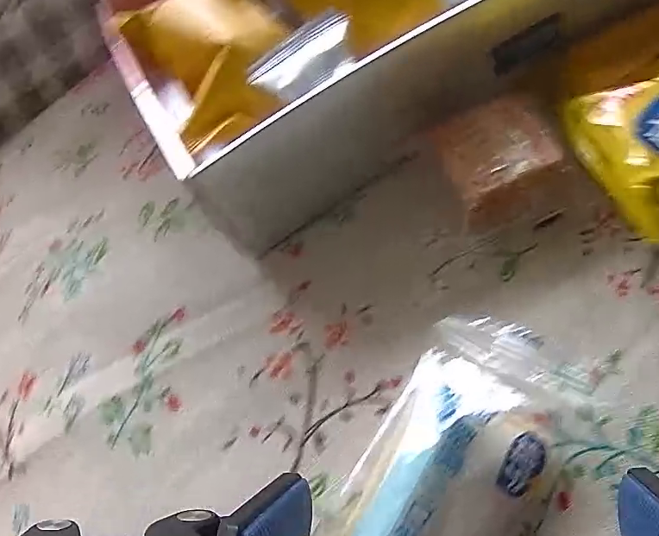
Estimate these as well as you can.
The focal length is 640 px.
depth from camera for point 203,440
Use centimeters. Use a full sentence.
In camera coordinates, point 203,440 has a depth of 19.0 centimetres.

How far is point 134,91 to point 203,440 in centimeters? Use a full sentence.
The straight-line distance between point 134,91 and point 203,440 is 13.2 centimetres.

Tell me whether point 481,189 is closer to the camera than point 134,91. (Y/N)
Y

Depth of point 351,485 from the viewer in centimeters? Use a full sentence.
Seen from the camera, point 351,485 lies at a depth of 16.1 centimetres.

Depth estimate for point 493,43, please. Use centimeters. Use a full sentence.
The distance from the camera to point 493,43 is 20.4 centimetres.

